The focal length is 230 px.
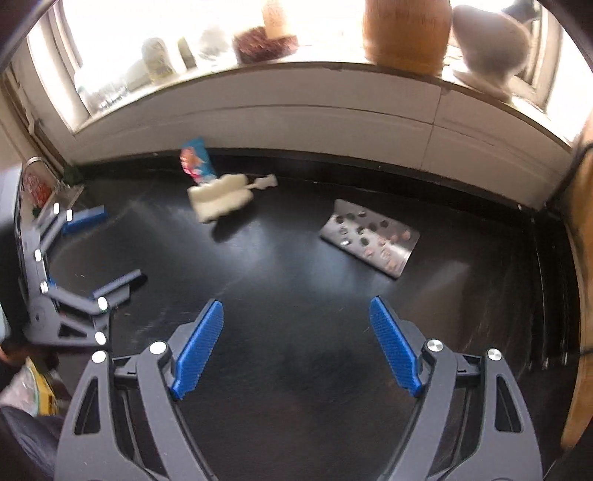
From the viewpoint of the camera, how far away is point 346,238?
26.1 centimetres

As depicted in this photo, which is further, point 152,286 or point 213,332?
point 152,286

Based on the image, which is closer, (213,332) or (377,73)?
(213,332)

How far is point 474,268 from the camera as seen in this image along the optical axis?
0.739 feet

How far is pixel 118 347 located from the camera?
0.220m

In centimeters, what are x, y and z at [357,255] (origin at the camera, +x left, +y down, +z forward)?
(-6.7, 1.3, 25.3)

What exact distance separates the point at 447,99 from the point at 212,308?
0.278 meters

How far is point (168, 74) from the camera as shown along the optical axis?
246 millimetres

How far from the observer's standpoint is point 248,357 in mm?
211

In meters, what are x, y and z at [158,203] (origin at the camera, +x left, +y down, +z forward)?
(0.252, -0.074, 0.351)

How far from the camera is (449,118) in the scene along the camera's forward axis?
181 mm

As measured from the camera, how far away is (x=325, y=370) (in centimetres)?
19.6

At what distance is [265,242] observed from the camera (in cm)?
28.0

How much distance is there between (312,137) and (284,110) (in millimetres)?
52

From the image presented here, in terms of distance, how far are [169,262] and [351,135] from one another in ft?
0.969

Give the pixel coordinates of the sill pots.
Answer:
(406, 33)

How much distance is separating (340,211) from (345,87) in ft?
0.487

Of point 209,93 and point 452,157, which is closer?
point 452,157
